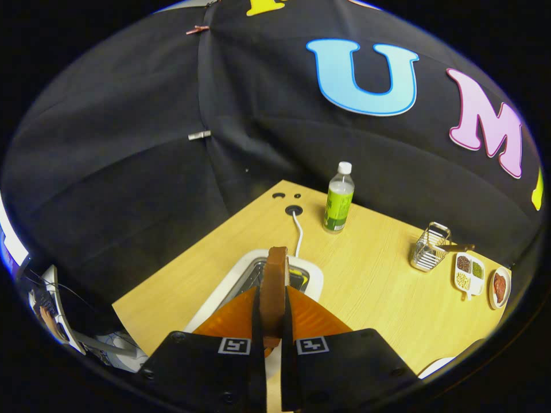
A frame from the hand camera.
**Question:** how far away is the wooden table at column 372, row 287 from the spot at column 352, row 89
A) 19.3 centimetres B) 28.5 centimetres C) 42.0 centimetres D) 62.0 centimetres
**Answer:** D

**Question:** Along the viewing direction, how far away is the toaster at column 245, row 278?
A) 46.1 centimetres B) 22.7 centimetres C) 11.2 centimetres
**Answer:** B

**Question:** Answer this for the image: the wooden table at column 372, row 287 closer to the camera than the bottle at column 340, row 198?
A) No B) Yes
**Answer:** B

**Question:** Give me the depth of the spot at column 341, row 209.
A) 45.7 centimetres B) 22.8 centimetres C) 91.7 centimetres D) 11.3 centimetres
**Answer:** A

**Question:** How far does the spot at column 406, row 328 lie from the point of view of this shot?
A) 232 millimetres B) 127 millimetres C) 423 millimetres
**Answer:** A

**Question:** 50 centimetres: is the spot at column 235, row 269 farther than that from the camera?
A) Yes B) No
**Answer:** B

